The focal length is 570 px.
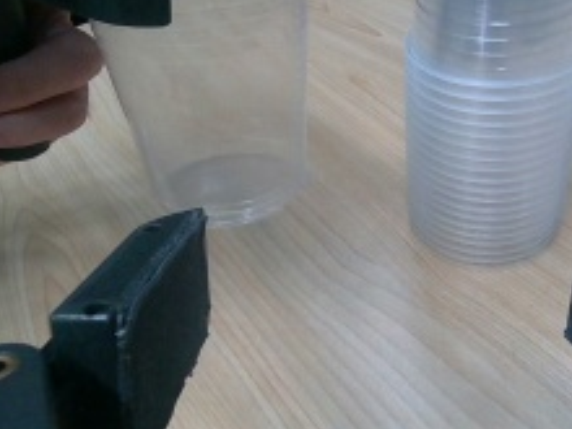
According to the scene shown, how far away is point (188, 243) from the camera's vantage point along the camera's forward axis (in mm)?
91

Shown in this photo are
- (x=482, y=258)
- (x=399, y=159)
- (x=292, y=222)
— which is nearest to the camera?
(x=482, y=258)

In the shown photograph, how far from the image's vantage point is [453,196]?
0.745 feet

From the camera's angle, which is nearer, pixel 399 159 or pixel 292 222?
pixel 292 222

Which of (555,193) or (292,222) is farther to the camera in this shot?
(292,222)

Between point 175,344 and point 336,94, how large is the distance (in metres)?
0.312

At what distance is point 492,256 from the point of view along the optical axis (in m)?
0.238

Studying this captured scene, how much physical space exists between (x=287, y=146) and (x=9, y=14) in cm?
11.4

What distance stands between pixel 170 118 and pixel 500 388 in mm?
149

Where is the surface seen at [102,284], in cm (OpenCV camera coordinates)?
(-2.4, 0.9, 7.6)

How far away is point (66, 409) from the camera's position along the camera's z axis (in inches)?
2.83

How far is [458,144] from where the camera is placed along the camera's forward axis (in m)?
0.210

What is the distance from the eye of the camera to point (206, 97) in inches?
6.34

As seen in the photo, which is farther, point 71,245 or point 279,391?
point 71,245

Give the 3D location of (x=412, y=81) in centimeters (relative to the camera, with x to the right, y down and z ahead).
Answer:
(4.9, -5.1, 21.6)

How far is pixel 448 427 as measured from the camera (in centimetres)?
19.5

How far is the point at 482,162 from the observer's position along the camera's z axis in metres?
0.209

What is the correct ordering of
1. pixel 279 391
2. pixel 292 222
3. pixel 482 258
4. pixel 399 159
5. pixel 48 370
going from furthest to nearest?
pixel 399 159 > pixel 292 222 > pixel 482 258 > pixel 279 391 > pixel 48 370

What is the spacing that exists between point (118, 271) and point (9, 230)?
0.276 metres

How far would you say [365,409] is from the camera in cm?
20.7

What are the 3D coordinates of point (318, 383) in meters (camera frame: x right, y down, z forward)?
(0.013, 0.066, 0.218)

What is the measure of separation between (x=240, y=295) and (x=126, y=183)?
0.120 meters

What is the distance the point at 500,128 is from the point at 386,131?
0.142 metres
